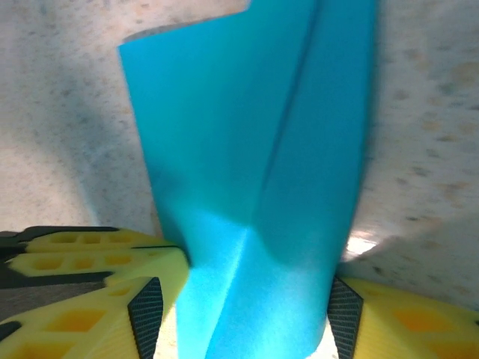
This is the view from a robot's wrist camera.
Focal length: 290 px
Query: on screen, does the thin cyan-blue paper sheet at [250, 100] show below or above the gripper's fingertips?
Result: Above
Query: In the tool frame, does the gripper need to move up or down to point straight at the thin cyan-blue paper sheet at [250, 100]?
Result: up
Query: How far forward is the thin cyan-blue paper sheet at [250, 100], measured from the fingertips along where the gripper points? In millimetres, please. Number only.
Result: 19
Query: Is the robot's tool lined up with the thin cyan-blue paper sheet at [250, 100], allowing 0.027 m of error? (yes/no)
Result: No
